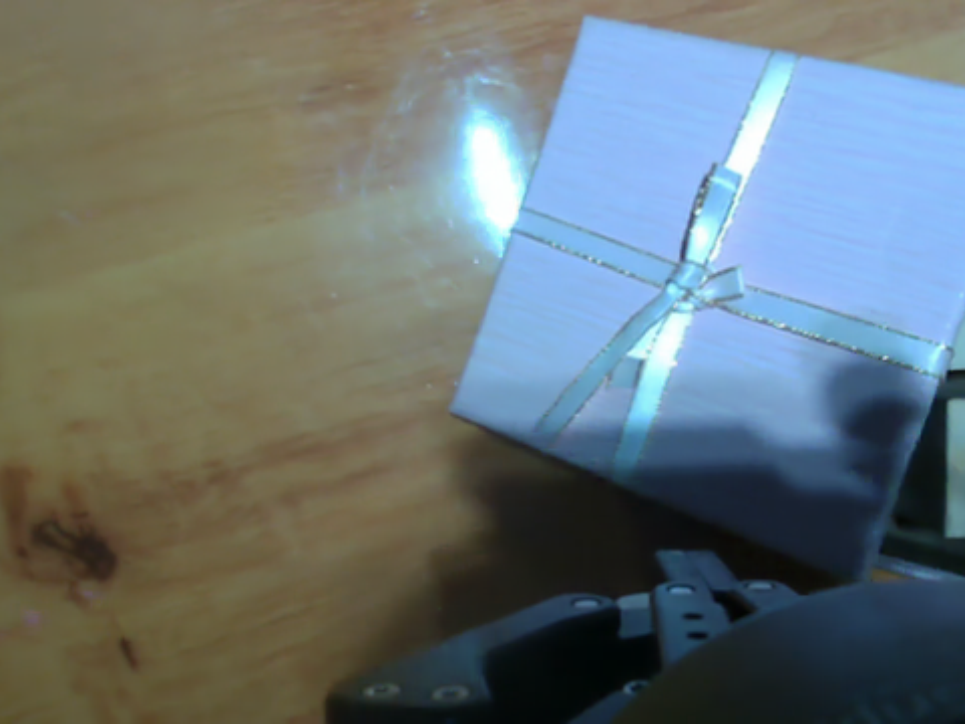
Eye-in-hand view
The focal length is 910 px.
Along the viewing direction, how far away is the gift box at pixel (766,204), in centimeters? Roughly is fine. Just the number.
29
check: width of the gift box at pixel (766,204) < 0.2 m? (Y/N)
Y
